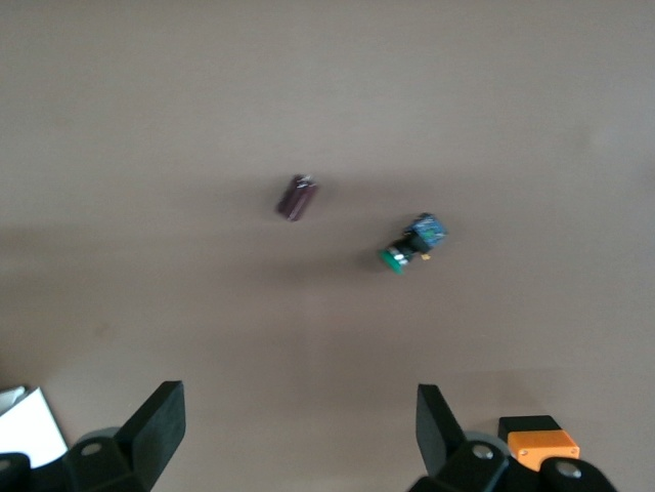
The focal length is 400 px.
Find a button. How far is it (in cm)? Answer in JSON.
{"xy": [409, 245], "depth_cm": 48.0}
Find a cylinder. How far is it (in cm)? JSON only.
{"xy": [297, 199], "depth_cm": 46.4}
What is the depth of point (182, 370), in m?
0.541
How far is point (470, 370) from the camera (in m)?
0.542
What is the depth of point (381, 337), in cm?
53.0
